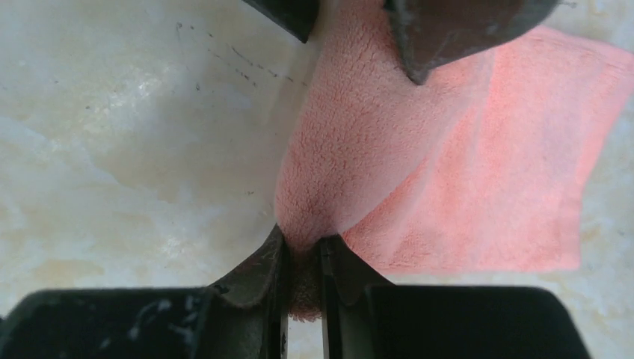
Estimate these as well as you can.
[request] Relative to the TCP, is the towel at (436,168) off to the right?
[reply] yes
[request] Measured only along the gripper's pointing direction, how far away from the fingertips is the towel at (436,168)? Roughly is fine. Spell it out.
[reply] twenty-three millimetres
